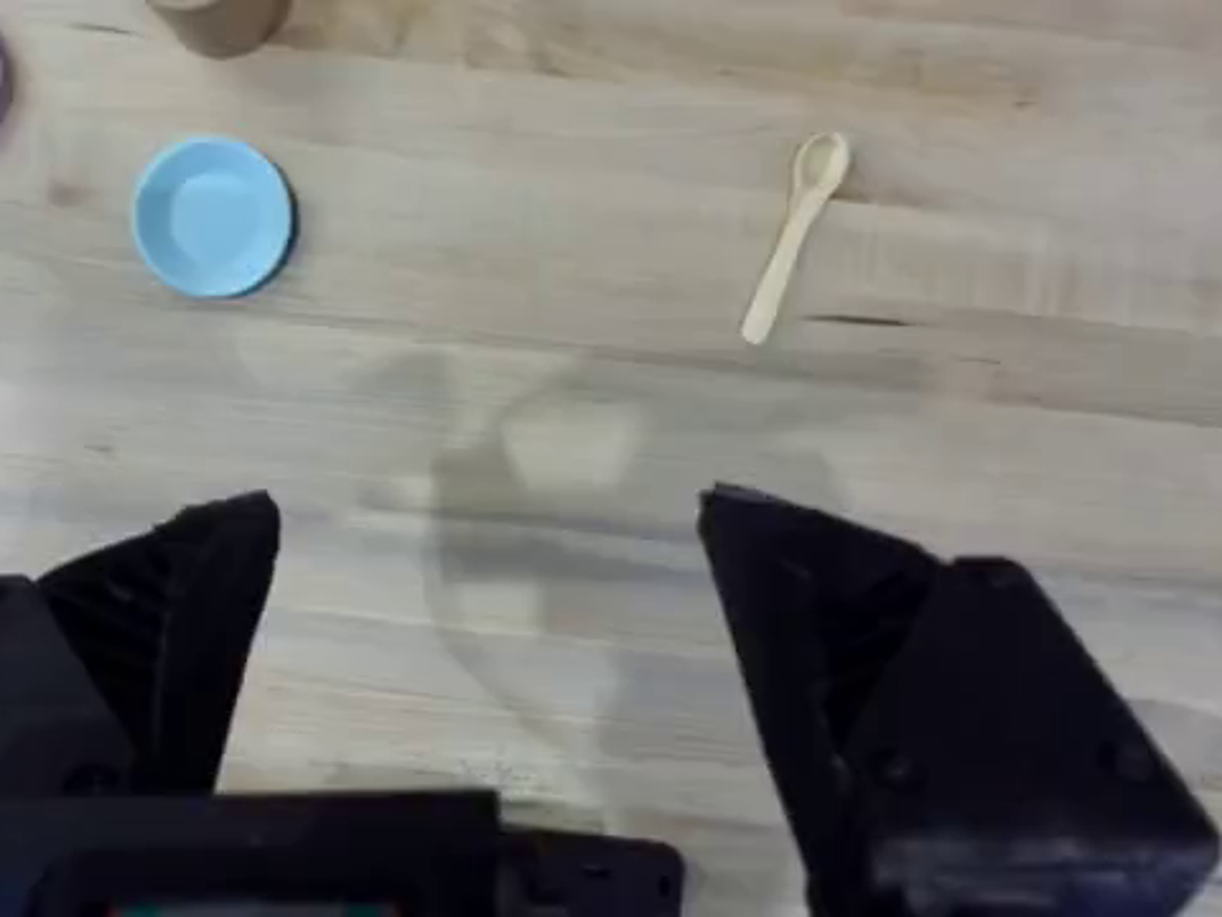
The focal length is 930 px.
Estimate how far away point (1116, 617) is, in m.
0.469
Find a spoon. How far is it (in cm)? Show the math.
Pixel: (793, 235)
Edges: (738, 335), (836, 133)
Apparent span = sqrt((836 - 738)**2 + (335 - 133)**2) = 225 px
Physical span ~ 11.0 cm
Distance = focal length * physical span / apparent span = 930 * 11.0 / 225 = 45.5 cm
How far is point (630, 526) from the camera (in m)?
0.472
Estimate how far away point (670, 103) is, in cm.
46.2
